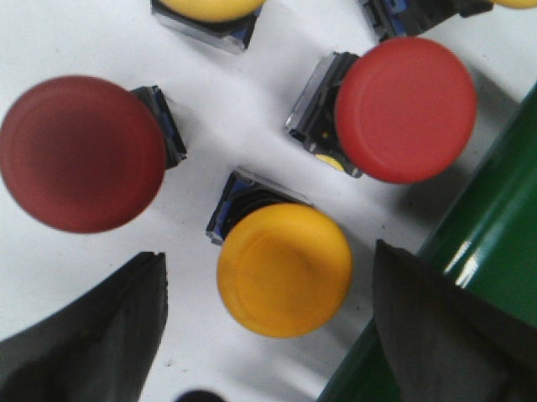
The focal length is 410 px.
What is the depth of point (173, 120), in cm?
16.3
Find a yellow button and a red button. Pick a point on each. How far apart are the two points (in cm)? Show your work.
Yellow button: at (286, 260), depth ≈ 11.3 cm
Red button: at (407, 102), depth ≈ 11.0 cm
Difference across the image ≈ 5.3 cm
Depth difference = 11.3 - 11.0 = 0.3 cm
Distance = √(difference across the image² + depth difference²) = √(5.3² + 0.3²) = 5.3 cm
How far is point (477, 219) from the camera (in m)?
0.13
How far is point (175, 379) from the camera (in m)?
0.20
